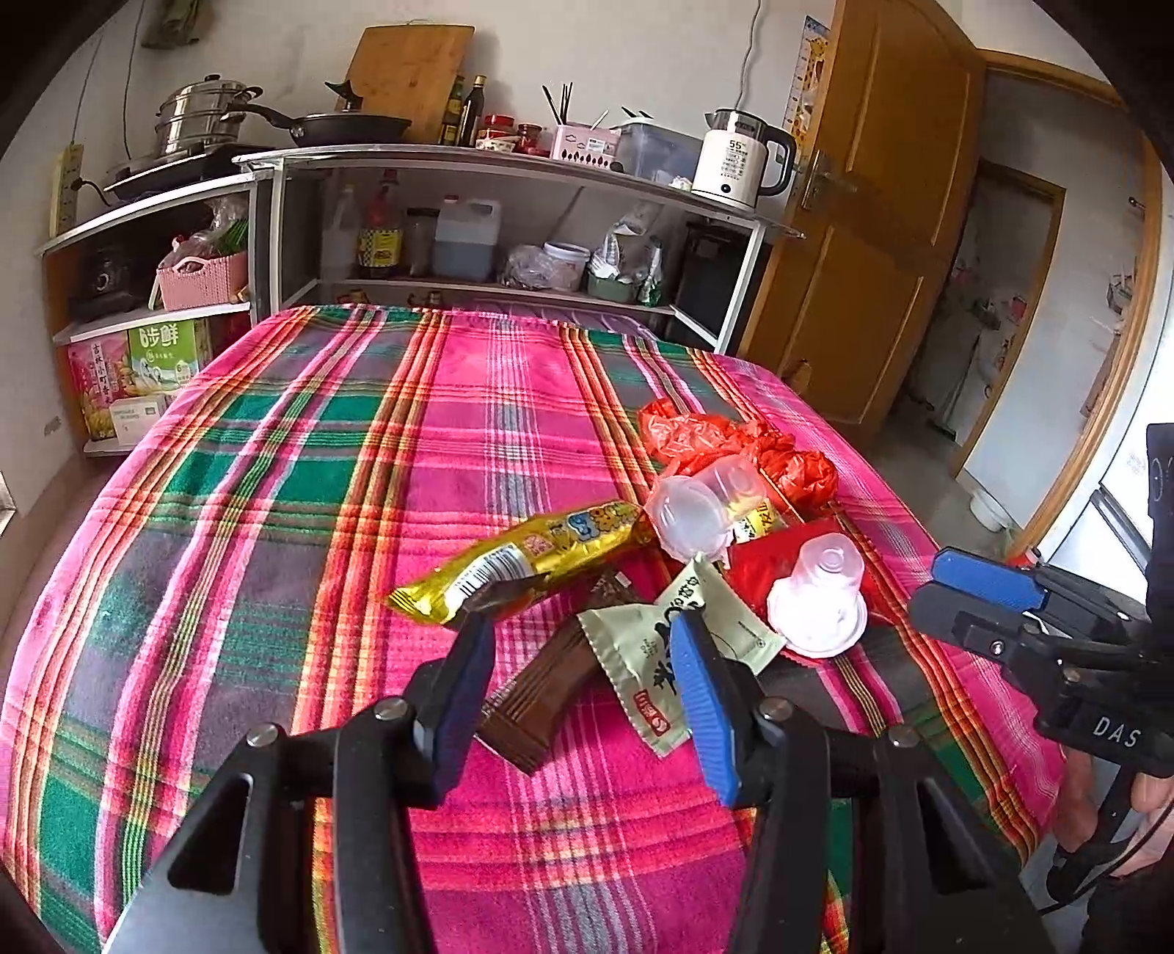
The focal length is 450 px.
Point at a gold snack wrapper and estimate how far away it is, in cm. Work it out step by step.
Pixel: (556, 548)
Edges: (502, 533), (537, 599)
Size in pixels = √((537 - 502)² + (599 - 533)²) = 75 px
Physical size ≈ 2.7 cm
Distance = focal length · physical size / size in pixels = 450 · 2.7 / 75 = 16.2 cm
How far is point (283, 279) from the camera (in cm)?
69.2
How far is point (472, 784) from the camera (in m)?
0.115
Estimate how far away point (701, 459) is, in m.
0.241
